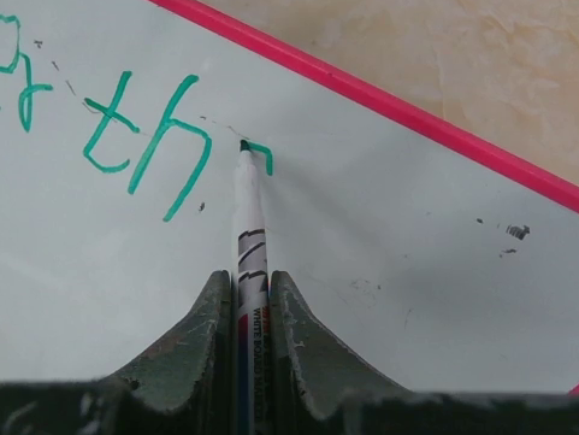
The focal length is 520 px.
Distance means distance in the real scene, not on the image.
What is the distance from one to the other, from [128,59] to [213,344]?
129mm

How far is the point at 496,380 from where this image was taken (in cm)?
19.2

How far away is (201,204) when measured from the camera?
0.663 ft

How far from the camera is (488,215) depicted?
165mm

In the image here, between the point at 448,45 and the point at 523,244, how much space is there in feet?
0.957

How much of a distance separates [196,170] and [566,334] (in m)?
0.140

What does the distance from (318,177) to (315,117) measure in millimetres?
21

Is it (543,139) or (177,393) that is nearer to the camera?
(177,393)

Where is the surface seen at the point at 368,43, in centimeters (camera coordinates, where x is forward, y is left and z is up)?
(41.3, -6.3, 13.7)

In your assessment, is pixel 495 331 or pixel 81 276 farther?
pixel 81 276

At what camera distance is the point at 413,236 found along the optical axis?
178mm

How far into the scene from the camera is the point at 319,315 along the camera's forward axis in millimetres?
208

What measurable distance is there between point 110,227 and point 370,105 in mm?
128

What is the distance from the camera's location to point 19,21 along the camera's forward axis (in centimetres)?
19.0

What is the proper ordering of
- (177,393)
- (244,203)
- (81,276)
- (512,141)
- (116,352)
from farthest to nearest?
(512,141) > (116,352) > (81,276) > (244,203) > (177,393)

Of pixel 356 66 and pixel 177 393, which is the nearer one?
pixel 177 393

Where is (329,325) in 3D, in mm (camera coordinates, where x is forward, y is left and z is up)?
(209, -16, -43)

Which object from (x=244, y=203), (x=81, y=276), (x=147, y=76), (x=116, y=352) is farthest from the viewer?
(x=116, y=352)

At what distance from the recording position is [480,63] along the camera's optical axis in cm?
41.1

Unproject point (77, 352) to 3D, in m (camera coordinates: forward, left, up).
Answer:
(0.283, 0.117, -0.075)

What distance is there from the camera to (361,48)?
16.23 inches

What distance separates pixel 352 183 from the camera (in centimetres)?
17.6

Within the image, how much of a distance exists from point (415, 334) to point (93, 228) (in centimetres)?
14.5
